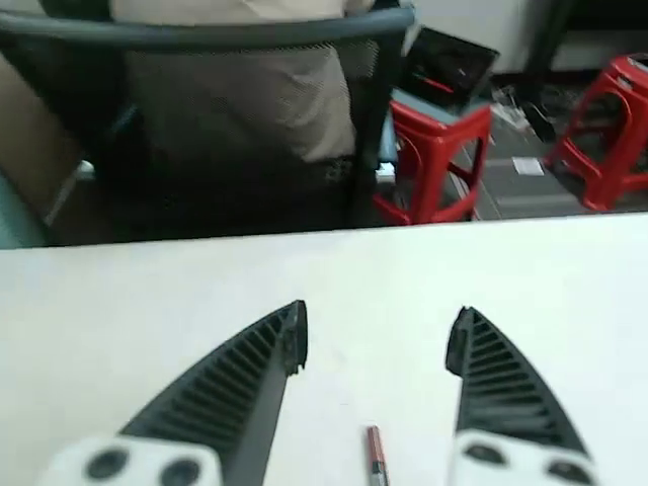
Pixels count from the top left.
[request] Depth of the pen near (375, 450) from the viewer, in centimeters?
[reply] The camera is 32.8 centimeters from the pen near (375, 450).
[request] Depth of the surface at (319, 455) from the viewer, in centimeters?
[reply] The camera is 32.2 centimeters from the surface at (319, 455).
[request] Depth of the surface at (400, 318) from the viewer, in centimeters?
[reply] The camera is 40.2 centimeters from the surface at (400, 318).
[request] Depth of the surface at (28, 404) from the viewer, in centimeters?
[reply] The camera is 33.6 centimeters from the surface at (28, 404).
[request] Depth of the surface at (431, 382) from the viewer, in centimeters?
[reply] The camera is 36.4 centimeters from the surface at (431, 382).
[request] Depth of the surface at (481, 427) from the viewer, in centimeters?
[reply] The camera is 8.0 centimeters from the surface at (481, 427).
